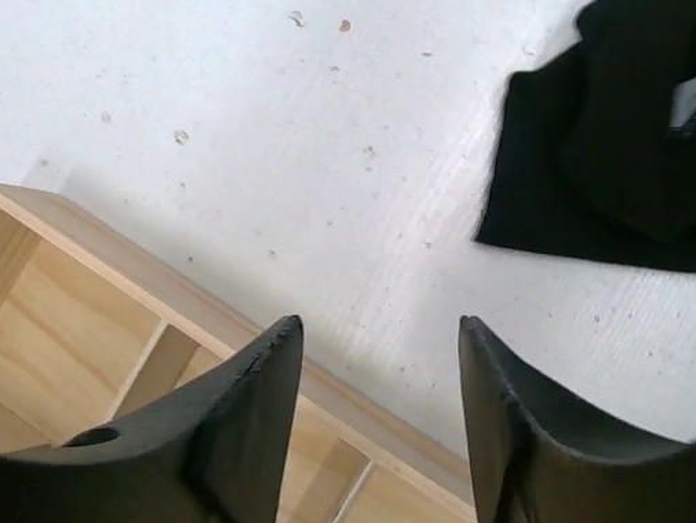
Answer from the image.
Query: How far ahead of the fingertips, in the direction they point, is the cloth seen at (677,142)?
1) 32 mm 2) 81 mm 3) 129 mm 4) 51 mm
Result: 3
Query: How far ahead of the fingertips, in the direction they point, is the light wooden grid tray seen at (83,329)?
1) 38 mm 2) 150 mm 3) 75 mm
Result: 3
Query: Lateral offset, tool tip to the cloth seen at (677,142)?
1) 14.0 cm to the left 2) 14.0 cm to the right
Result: 2
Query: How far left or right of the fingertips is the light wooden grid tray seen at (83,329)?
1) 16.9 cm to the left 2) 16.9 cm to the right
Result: 1
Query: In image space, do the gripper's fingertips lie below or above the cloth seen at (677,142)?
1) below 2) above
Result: 1
